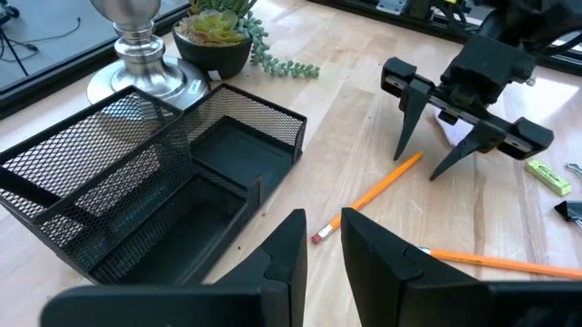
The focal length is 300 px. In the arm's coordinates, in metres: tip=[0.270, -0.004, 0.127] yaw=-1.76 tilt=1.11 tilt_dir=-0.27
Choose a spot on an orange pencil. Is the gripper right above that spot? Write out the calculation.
Orange pencil: at (332, 226)
Spot straight below the gripper: (277, 322)
Error right in the picture ≈ 0.046 m
Error up in the picture ≈ 0.080 m
Picture right, in the arm's axes = (cos(yaw), sin(yaw)) = (cos(-1.76), sin(-1.76)) = (-0.188, -0.982)
Picture up, in the arm's axes = (-sin(yaw), cos(yaw)) = (0.982, -0.188)
Move = error right × picture right + error up × picture up = 0.046 × (-0.188, -0.982) + 0.080 × (0.982, -0.188) = (0.070, -0.060) m
New position = tip + move = (0.270, -0.004) + (0.070, -0.060) = (0.340, -0.064) m
Distance to move = √(0.070² + (-0.060)²) = 0.092 m
Lined up (within 0.02 m)? 0.092 ≥ 0.02, so no
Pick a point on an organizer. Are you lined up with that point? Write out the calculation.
Organizer: at (136, 186)
Spot straight below the gripper: (277, 322)
Error right in the picture ≈ -0.106 m
Error up in the picture ≈ 0.066 m
Picture right, in the arm's axes = (cos(yaw), sin(yaw)) = (cos(-1.76), sin(-1.76)) = (-0.188, -0.982)
Picture up, in the arm's axes = (-sin(yaw), cos(yaw)) = (0.982, -0.188)
Move = error right × picture right + error up × picture up = -0.106 × (-0.188, -0.982) + 0.066 × (0.982, -0.188) = (0.085, 0.092) m
New position = tip + move = (0.270, -0.004) + (0.085, 0.092) = (0.355, 0.088) m
Distance to move = √(0.085² + 0.092²) = 0.125 m
Lined up (within 0.02 m)? 0.125 ≥ 0.02, so no
